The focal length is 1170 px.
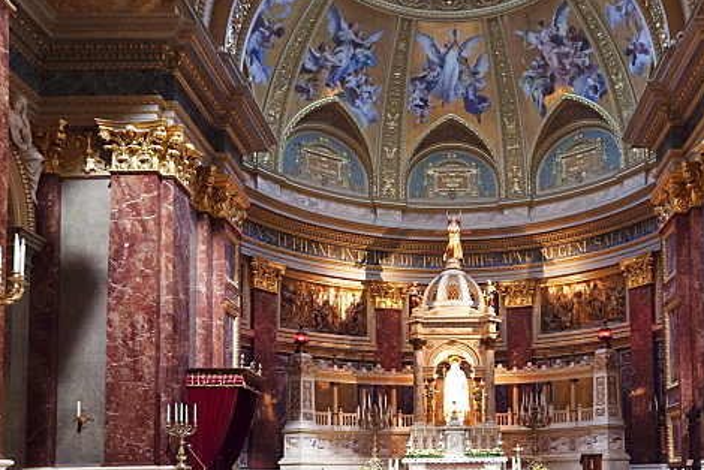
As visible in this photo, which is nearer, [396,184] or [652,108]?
[652,108]

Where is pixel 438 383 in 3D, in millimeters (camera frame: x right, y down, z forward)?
(2304, 3987, 31059)

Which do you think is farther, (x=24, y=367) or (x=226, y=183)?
(x=226, y=183)

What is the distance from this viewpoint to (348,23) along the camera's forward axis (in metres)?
35.4

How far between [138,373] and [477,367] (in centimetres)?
1267

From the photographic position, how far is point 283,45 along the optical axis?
3392 centimetres

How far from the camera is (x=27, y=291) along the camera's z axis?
20.9 metres

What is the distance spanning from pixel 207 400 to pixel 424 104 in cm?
1795

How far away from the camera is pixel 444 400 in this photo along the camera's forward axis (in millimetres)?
31167

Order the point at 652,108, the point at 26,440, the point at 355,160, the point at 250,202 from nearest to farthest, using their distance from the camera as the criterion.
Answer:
the point at 26,440
the point at 652,108
the point at 250,202
the point at 355,160

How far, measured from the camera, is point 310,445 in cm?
3123

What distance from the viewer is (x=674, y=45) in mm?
23327

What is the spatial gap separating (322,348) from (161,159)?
1357cm

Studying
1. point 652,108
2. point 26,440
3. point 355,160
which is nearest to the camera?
point 26,440

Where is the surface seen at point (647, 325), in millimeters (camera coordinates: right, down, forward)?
(7983, 2441, 30935)

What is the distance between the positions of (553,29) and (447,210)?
6542mm

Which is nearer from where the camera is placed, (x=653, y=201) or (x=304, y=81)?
(x=653, y=201)

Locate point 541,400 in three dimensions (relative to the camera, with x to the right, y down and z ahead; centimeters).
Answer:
(555, 485, 3376)

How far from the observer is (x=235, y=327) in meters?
27.6

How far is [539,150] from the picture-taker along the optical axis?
120 ft

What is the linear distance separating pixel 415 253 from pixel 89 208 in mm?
16643

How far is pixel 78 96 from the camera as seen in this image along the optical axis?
71.3 feet

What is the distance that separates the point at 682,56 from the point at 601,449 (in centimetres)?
1201
